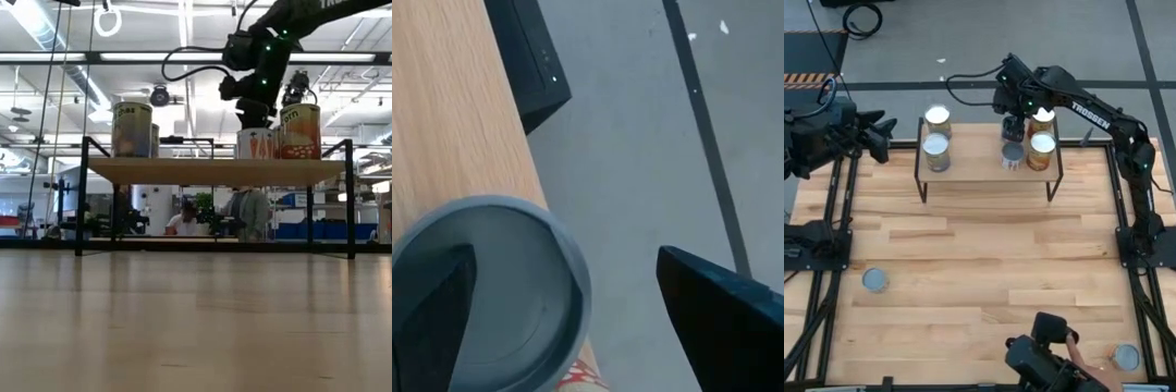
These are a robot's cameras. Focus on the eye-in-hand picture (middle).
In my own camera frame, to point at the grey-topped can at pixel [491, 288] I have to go down.
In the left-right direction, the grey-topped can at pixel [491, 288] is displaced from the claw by 1 in left.
